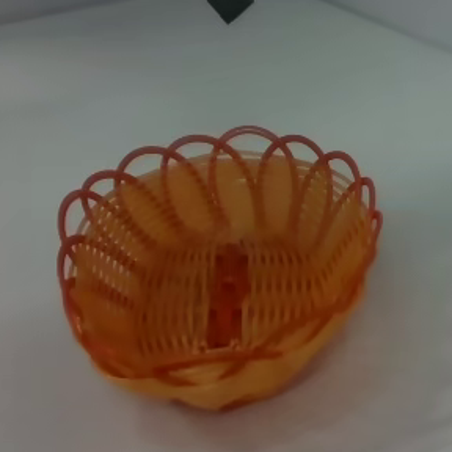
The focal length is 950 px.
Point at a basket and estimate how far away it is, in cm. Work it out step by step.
Position in the image: (214, 267)
Edge pixels: (64, 296), (375, 245)
Apparent size = sqrt((375 - 64)^2 + (296 - 245)^2) = 315 px
Actual size: about 13.1 cm
Depth = focal length * actual size / apparent size = 950 * 13.1 / 315 = 39.5 cm
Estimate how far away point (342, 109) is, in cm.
64.4
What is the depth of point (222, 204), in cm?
45.4
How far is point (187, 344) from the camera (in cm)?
40.0
